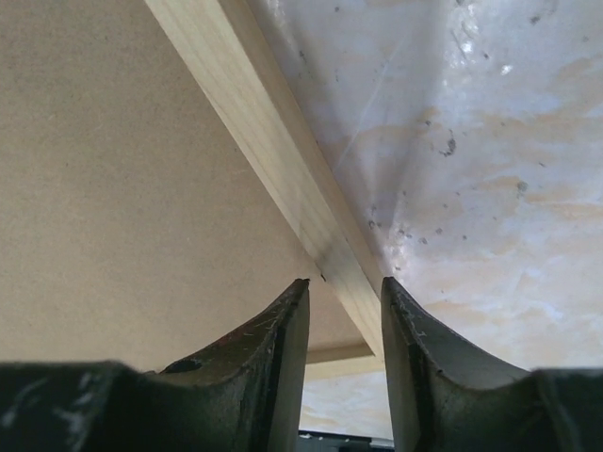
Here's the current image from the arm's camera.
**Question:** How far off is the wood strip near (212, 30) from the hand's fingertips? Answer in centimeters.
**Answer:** ~9.2 centimeters.

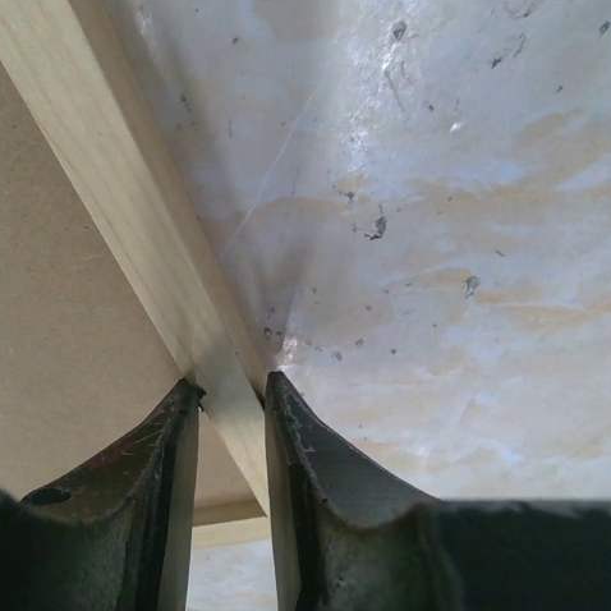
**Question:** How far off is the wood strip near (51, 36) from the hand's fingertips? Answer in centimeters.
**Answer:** ~9.2 centimeters.

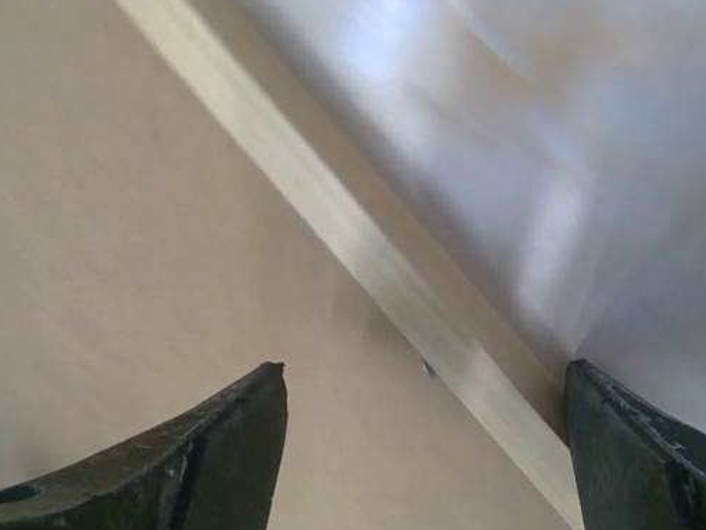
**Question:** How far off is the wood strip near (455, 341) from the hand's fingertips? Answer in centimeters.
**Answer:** ~1.2 centimeters.

